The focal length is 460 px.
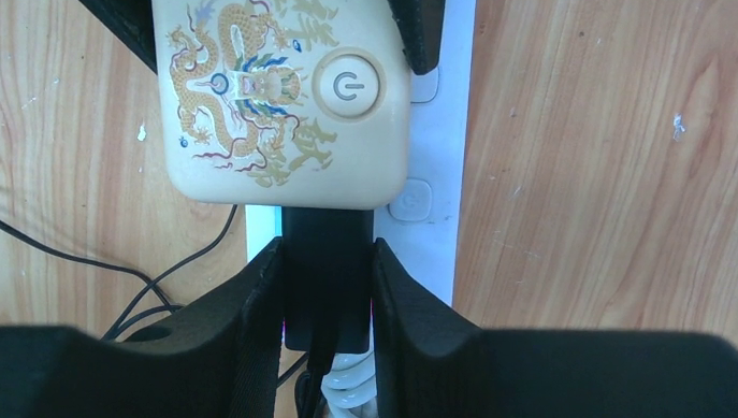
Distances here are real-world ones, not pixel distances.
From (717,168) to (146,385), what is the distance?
8.77 inches

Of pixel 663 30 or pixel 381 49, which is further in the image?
pixel 663 30

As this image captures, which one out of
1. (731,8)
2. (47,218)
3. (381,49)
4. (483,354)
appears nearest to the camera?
(483,354)

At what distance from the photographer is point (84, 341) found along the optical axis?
0.04m

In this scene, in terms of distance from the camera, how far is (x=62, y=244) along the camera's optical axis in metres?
0.20

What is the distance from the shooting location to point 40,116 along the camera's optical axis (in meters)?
0.19

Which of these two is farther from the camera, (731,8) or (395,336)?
(731,8)

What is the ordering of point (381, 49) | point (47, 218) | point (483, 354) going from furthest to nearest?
point (47, 218) > point (381, 49) > point (483, 354)

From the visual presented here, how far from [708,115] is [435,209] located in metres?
0.12

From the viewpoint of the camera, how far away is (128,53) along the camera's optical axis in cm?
17.9

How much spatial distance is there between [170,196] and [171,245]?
2.3 cm

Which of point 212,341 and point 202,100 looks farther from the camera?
point 202,100

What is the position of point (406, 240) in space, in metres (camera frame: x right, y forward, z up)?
(0.013, 0.163, -0.011)

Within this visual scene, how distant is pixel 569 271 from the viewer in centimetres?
20.7

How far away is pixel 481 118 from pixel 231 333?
142mm

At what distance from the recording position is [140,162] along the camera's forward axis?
19.2 centimetres

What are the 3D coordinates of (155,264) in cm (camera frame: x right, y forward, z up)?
(-9.7, 20.7, -2.5)

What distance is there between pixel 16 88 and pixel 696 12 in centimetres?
27.2

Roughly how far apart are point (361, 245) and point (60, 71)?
150mm

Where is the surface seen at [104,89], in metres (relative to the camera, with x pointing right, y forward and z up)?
(-0.109, 0.183, 0.049)

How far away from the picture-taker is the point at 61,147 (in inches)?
7.49

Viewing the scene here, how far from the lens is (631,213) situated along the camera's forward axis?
199 mm

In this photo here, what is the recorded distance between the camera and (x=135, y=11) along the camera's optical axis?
96 millimetres
